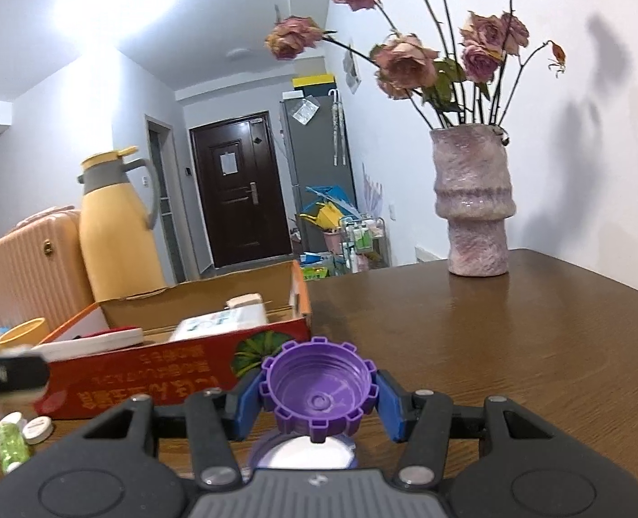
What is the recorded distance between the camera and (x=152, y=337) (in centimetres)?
45.8

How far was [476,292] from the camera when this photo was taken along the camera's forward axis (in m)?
0.44

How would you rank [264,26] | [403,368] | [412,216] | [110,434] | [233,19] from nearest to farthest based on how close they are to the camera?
[110,434]
[403,368]
[412,216]
[233,19]
[264,26]

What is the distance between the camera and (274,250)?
16.004 ft

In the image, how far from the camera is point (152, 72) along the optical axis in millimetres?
3251

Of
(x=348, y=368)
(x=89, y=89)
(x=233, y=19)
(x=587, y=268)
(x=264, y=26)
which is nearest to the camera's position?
(x=348, y=368)

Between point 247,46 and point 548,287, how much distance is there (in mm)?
4048

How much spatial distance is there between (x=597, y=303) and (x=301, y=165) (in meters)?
2.88

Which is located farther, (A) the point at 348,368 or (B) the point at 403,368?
(B) the point at 403,368

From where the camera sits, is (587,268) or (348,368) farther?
(587,268)

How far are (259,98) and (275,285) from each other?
15.301 ft

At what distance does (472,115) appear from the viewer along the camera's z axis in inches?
17.16

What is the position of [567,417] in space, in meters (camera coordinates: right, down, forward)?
(0.182, 0.109, 0.174)

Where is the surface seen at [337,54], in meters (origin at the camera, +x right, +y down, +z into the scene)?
(0.156, -1.784, 2.532)

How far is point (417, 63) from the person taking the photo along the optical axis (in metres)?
0.33

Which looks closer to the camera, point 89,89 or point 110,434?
point 110,434

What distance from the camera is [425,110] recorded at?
1.14 metres

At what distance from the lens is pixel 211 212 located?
15.461ft

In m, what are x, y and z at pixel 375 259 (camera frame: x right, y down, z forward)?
(0.350, 0.000, 2.093)

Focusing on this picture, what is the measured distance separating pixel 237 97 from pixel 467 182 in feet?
15.55

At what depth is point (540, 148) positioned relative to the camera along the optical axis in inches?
21.45

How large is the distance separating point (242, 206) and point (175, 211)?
105.3cm

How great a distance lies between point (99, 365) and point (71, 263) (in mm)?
350
